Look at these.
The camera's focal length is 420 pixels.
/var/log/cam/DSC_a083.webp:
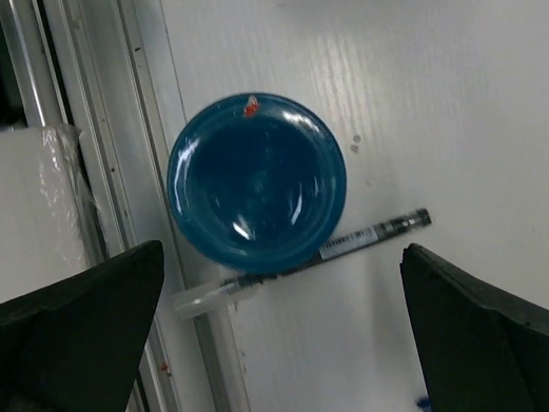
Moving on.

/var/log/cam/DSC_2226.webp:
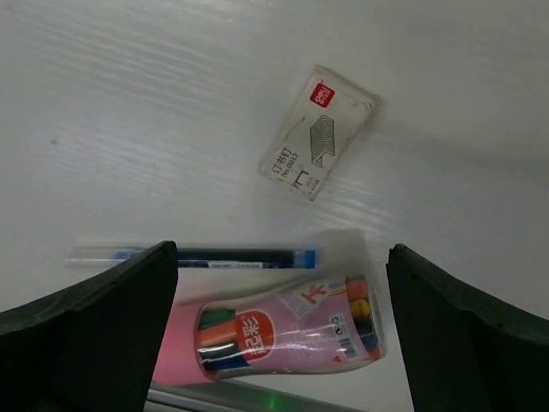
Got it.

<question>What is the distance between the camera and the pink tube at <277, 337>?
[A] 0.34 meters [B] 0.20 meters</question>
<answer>B</answer>
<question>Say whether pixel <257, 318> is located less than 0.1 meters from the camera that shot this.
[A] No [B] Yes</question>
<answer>A</answer>
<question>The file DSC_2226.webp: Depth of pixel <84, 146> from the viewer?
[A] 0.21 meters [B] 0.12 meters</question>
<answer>A</answer>
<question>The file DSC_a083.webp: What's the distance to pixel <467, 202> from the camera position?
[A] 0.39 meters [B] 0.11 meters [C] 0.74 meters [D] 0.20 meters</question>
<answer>D</answer>
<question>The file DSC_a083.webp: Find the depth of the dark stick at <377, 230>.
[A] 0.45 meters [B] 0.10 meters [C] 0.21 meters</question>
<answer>C</answer>
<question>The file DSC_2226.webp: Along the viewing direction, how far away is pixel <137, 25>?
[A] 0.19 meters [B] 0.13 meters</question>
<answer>A</answer>
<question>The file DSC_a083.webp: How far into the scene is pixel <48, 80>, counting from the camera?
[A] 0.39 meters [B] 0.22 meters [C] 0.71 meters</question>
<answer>B</answer>
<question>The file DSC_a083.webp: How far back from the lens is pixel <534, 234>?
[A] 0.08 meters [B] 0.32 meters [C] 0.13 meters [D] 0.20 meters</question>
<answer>D</answer>
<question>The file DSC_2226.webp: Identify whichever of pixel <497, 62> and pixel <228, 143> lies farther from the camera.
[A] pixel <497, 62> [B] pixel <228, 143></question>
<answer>B</answer>
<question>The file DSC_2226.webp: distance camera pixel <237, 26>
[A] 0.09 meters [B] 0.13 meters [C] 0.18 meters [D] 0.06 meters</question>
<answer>C</answer>
